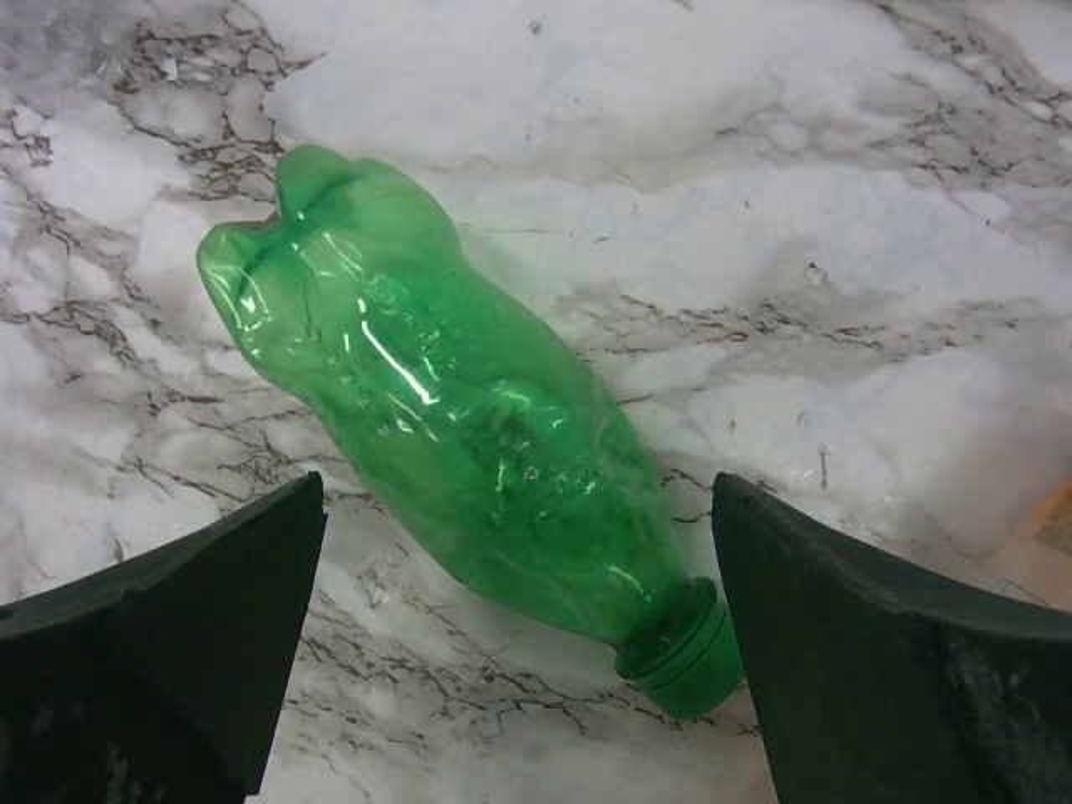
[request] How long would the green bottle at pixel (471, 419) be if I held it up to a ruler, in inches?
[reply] Somewhere around 6.0 inches.
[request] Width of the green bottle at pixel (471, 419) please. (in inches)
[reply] 2.3 inches
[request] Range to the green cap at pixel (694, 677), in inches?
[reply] 5.9 inches, roughly.
